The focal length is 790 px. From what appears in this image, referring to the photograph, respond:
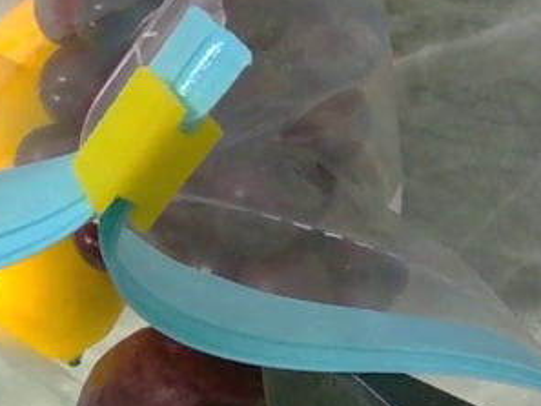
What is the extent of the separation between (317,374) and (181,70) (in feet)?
0.17

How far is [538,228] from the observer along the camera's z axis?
0.812ft

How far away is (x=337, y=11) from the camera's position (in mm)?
247

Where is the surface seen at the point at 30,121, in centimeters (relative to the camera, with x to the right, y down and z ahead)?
(-6.3, -2.2, 20.2)

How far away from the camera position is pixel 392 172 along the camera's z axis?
0.26m

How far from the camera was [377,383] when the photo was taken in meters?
0.10

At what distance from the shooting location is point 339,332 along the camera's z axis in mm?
123

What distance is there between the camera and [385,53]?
256mm

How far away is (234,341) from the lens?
0.367 ft

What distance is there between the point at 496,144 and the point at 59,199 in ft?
0.60

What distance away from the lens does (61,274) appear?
208mm

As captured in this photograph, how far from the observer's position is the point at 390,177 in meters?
0.26

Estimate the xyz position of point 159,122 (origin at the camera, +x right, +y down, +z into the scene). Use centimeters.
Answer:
(-1.2, -0.9, 8.7)

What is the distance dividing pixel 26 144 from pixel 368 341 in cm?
11.5

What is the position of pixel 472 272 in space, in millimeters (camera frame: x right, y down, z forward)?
(59, 21, 257)
